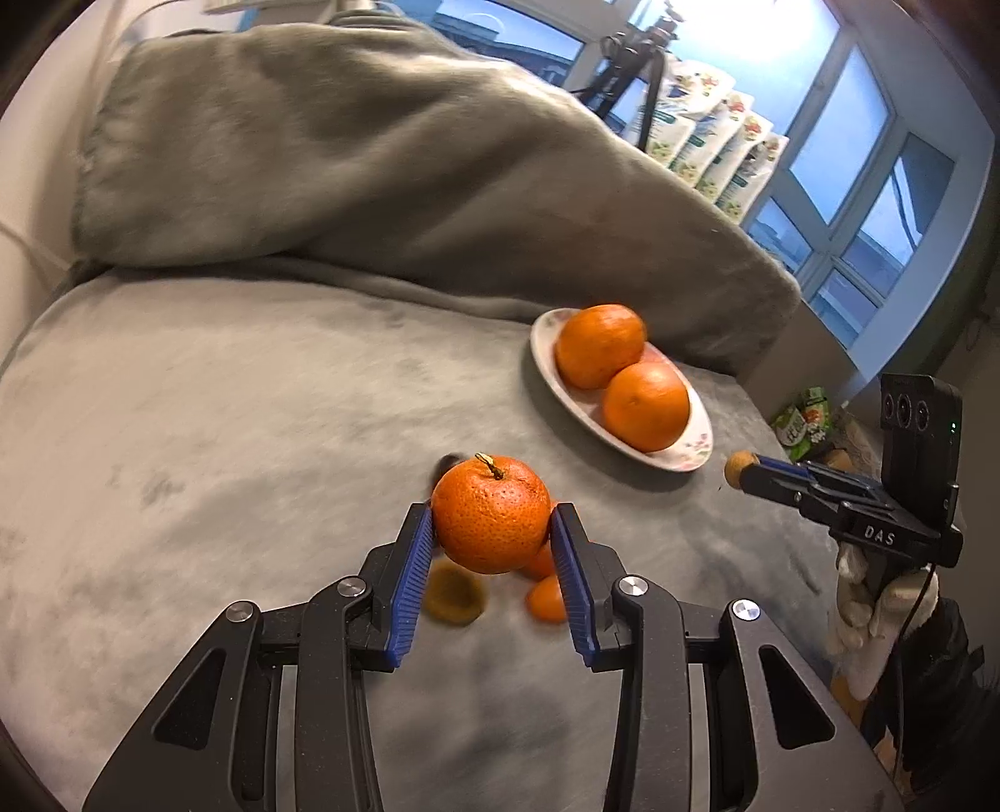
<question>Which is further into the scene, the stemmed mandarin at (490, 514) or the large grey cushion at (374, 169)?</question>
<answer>large grey cushion</answer>
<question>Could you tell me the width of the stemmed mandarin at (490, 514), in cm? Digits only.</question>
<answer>3.9</answer>
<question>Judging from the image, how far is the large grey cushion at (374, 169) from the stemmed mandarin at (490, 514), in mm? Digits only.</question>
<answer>227</answer>
